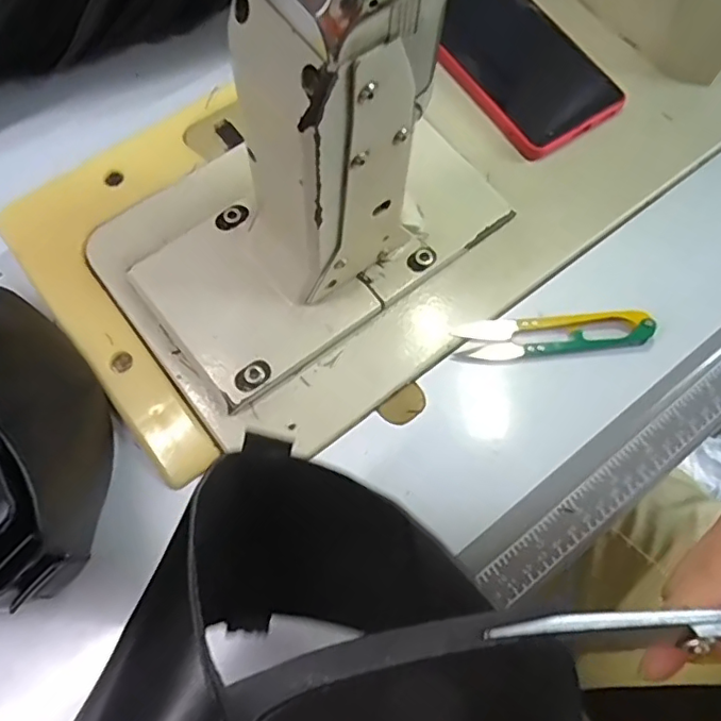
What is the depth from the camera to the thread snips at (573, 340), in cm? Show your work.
Edges: (461, 347), (656, 327)
Actual span across the line of sight ≈ 10.5 cm
Apparent span = √((656 − 461)² + (347 − 327)²) = 196 px
Focal length ≈ 610 px
Distance = focal length × actual span ÷ apparent span = 610 × 10.5 ÷ 196 = 32.7 cm
